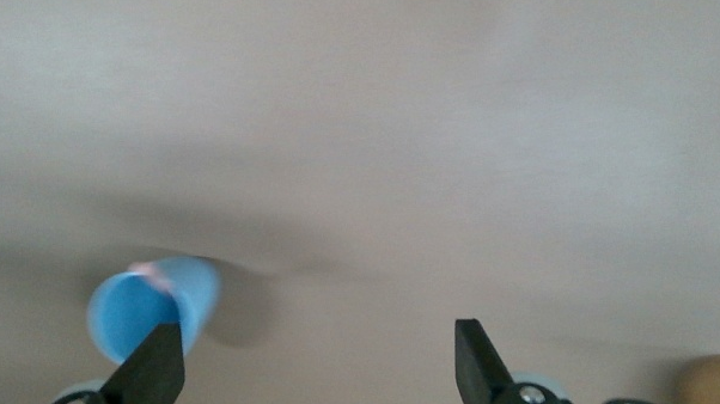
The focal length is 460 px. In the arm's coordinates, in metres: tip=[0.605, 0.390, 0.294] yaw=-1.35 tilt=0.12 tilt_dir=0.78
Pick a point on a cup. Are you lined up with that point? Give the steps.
Cup: pixel (151, 307)
Going straight down, the gripper lands at: (357, 214)
Error right in the picture ≈ -0.191 m
Error up in the picture ≈ -0.081 m
Picture right, in the arm's axes = (cos(yaw), sin(yaw)) = (cos(-1.35), sin(-1.35)) = (0.219, -0.976)
Picture up, in the arm's axes = (-sin(yaw), cos(yaw)) = (0.976, 0.219)
Move = error right × picture right + error up × picture up = -0.191 × (0.219, -0.976) + (-0.081) × (0.976, 0.219) = (-0.121, 0.169) m
New position = tip + move = (0.605, 0.390) + (-0.121, 0.169) = (0.484, 0.559) m
Length of the move = √((-0.121)² + 0.169²) = 0.208 m
Lined up (within 0.02 m)? 0.208 ≥ 0.02, so no
